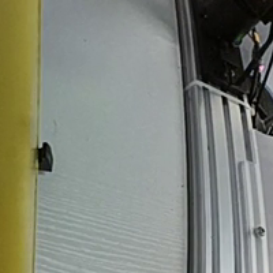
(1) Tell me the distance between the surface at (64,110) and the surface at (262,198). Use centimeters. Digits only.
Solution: 24
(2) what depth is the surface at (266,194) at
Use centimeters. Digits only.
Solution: 53
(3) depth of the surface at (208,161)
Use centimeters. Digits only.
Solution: 49
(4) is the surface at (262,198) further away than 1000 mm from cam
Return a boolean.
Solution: False
